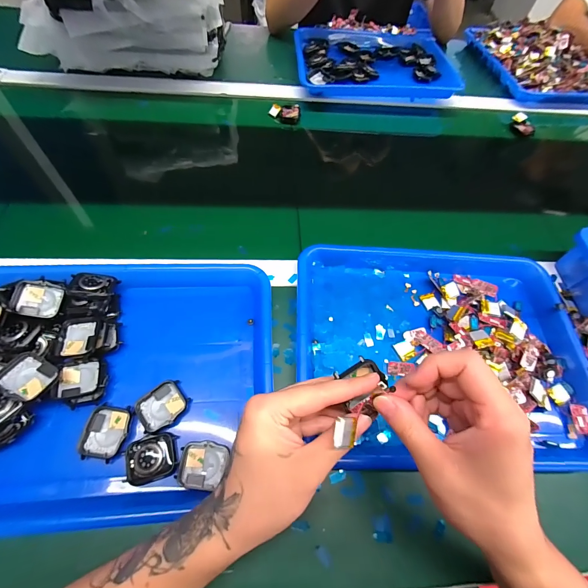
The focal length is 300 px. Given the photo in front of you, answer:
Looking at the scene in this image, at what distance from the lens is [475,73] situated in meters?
0.756

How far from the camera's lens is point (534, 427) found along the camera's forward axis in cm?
31.5

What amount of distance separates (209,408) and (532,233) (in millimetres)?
701

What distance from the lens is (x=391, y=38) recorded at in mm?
702

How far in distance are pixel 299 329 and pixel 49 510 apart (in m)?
0.294

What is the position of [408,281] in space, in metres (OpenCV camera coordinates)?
(0.152, -0.016, 0.402)

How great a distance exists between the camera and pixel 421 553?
266 mm

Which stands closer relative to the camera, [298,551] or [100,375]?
[298,551]

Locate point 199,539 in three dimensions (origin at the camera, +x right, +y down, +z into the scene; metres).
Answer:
(-0.058, 0.152, 0.187)

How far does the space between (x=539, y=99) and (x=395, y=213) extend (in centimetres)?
39.1

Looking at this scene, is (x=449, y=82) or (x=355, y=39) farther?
(x=355, y=39)

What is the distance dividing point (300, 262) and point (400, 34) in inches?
27.62

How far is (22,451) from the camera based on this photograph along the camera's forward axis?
27.8cm

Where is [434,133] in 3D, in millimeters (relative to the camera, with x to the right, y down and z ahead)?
(305, -349, 655)

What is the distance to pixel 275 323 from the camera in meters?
0.365

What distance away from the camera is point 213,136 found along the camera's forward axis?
0.682 meters

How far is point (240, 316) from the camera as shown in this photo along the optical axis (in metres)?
0.357

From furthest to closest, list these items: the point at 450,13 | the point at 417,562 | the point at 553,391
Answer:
1. the point at 450,13
2. the point at 553,391
3. the point at 417,562

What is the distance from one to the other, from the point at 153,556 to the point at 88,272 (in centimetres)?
28.3

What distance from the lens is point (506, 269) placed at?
422mm

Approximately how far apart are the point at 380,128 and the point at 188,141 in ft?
1.408

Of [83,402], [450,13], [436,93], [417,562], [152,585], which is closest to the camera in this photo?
[152,585]
